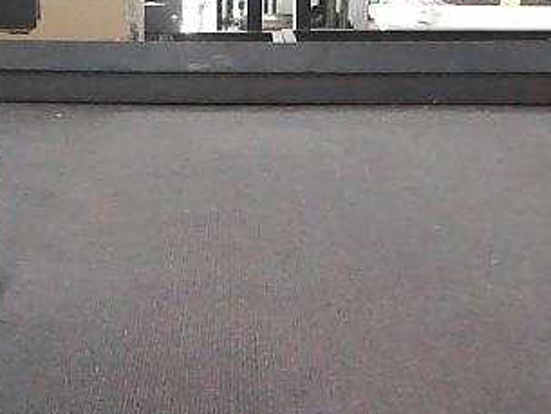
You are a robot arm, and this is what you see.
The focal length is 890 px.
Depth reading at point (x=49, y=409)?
44.1 cm.
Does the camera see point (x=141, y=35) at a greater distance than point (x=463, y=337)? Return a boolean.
True
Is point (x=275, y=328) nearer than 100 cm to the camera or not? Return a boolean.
True
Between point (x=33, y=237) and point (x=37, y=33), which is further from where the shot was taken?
Point (x=37, y=33).
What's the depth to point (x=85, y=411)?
44.0 cm.
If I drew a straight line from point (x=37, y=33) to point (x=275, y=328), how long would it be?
73.5 cm.
